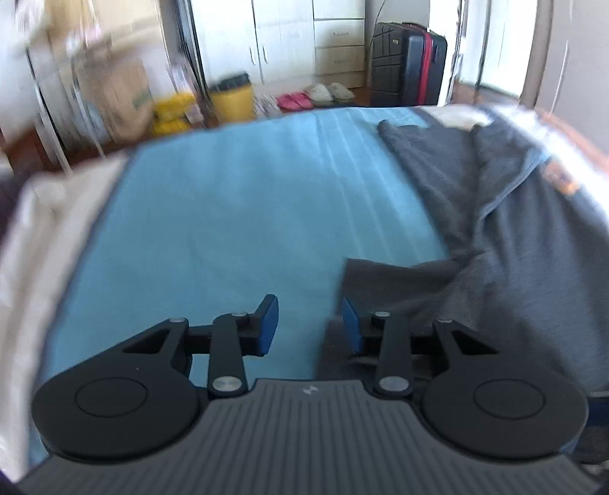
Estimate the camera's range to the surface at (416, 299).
20.8 cm
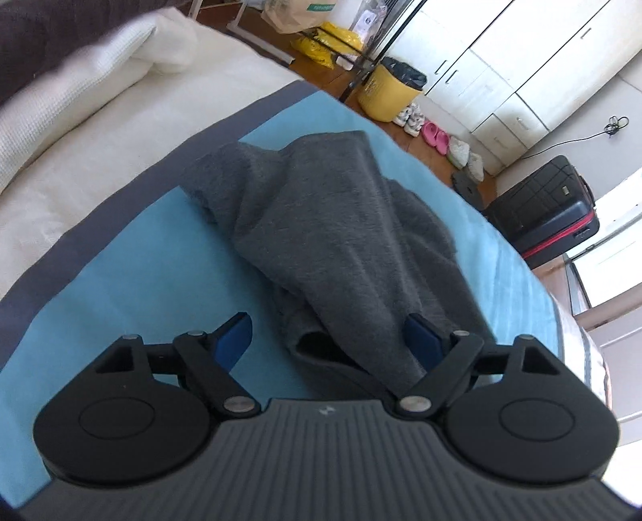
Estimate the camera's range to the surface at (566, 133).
116.4 cm
